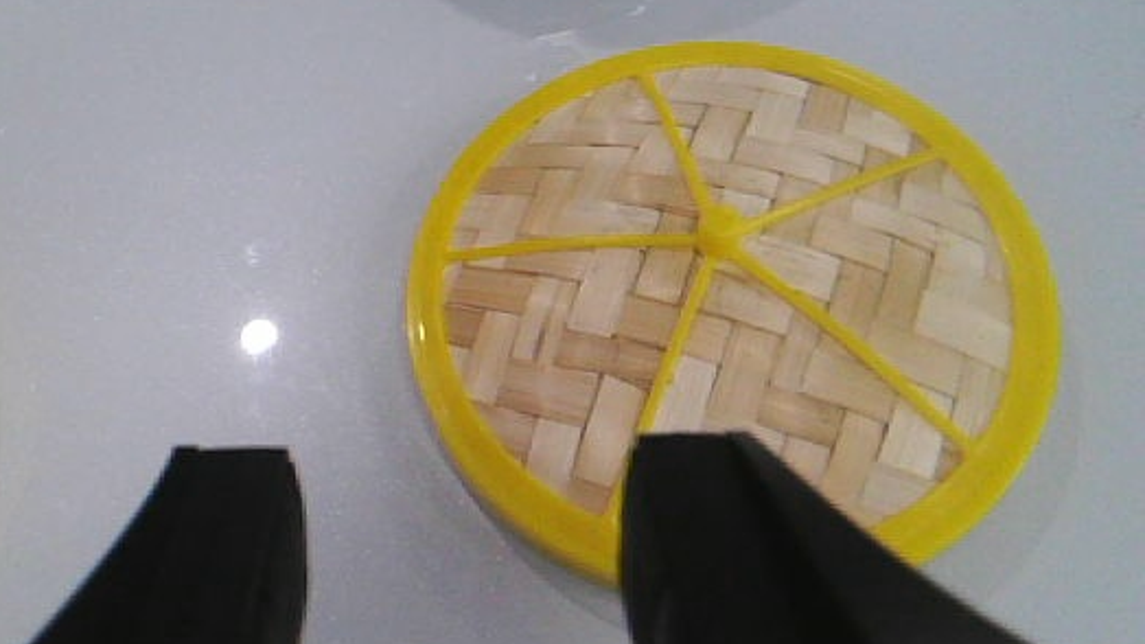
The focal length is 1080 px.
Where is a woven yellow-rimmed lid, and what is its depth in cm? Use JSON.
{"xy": [727, 274], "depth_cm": 36.0}
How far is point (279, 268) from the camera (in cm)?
43.3
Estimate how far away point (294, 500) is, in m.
0.101
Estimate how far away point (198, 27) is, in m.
0.514
